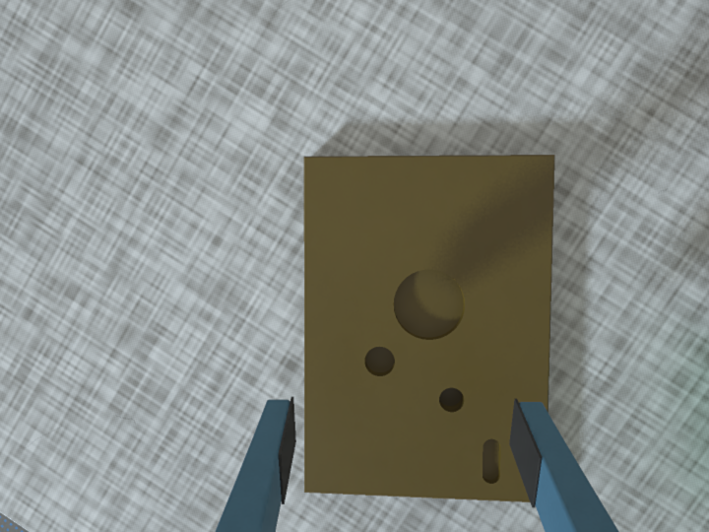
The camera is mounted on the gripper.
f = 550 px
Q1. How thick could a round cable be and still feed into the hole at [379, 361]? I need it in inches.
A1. 0.4

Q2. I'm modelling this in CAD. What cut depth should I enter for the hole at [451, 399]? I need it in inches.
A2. 0.3

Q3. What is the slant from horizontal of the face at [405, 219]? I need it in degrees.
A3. 0

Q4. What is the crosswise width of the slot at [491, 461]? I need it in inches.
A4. 0.2

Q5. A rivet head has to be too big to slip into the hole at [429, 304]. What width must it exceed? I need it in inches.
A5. 0.9

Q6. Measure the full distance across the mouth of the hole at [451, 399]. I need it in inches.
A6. 0.3

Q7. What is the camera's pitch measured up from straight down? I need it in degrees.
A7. 6

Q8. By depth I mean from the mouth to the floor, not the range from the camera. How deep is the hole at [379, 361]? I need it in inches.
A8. 0.2

